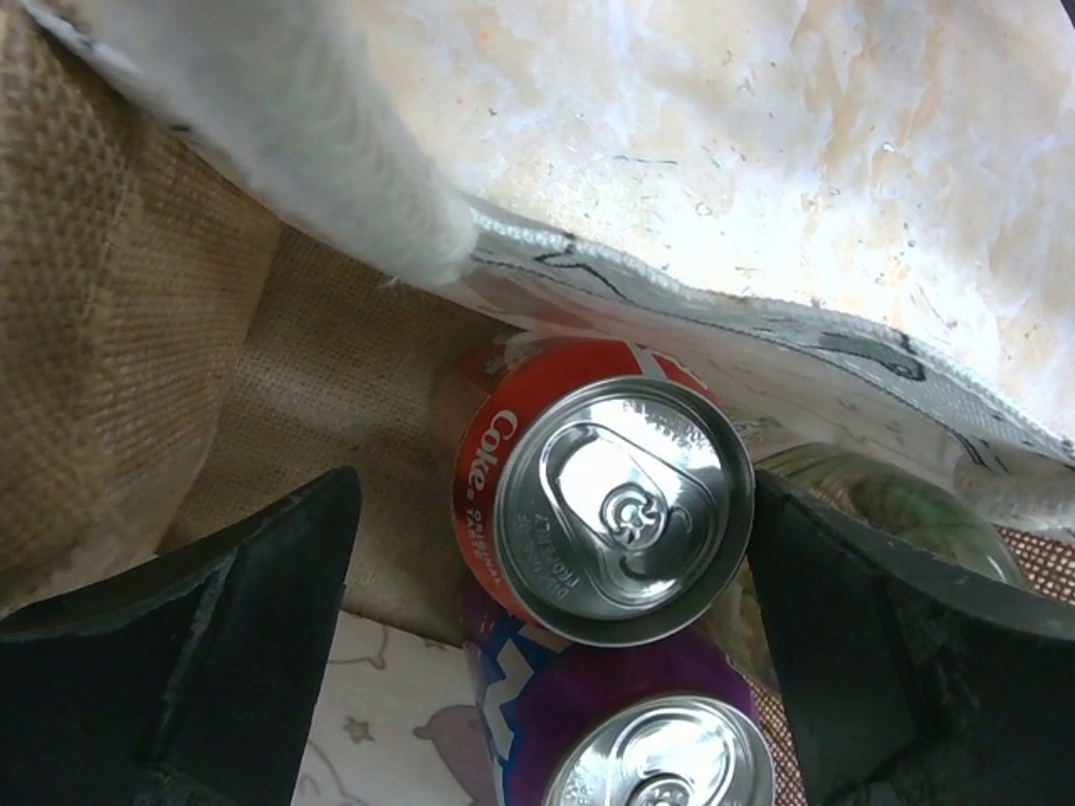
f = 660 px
The purple can at pixel [655, 764] and the greenish container at pixel [874, 504] sit about seven centimetres from each other.
In reality, the red cola can at pixel [613, 504] is six centimetres wide.
